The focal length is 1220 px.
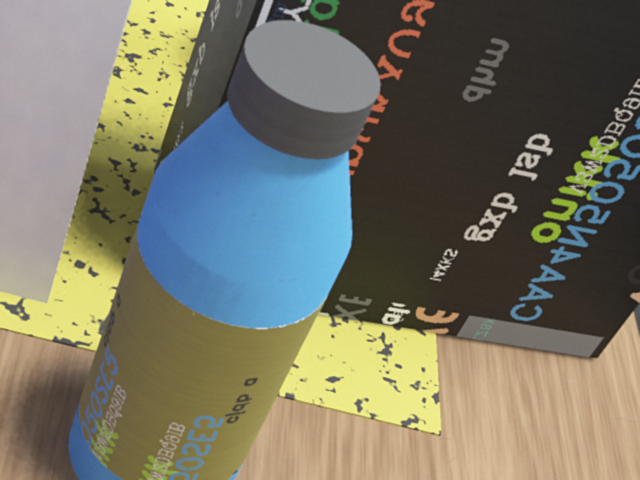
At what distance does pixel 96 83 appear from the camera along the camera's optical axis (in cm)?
31.3

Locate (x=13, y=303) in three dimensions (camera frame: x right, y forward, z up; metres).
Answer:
(-0.092, 0.366, -0.019)

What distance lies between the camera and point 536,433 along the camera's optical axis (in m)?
0.40

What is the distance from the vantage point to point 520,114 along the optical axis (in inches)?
13.78

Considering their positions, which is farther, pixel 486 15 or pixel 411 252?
pixel 411 252

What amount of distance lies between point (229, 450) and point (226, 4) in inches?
5.05

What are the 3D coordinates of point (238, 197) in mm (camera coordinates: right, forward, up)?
(-17, 259, 9)

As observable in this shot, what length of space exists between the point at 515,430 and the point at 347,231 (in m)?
0.15

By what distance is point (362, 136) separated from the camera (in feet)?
1.15

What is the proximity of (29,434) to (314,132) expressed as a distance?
0.462ft

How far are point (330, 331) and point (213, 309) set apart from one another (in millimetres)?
134

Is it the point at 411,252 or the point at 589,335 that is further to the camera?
the point at 589,335

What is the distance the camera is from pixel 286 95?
0.799ft

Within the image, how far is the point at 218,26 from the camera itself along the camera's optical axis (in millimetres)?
358

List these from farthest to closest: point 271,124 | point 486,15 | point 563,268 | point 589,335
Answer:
point 589,335, point 563,268, point 486,15, point 271,124

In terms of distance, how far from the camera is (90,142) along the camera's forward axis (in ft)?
1.07

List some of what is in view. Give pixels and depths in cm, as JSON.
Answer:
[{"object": "bottle", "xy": [228, 265], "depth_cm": 26.3}]

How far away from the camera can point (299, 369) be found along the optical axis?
15.17 inches
